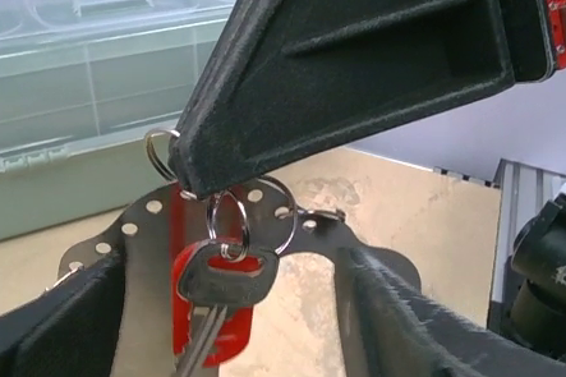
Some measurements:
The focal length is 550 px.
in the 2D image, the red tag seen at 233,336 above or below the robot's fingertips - below
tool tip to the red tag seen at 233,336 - 2.1 cm
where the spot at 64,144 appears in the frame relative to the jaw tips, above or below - above
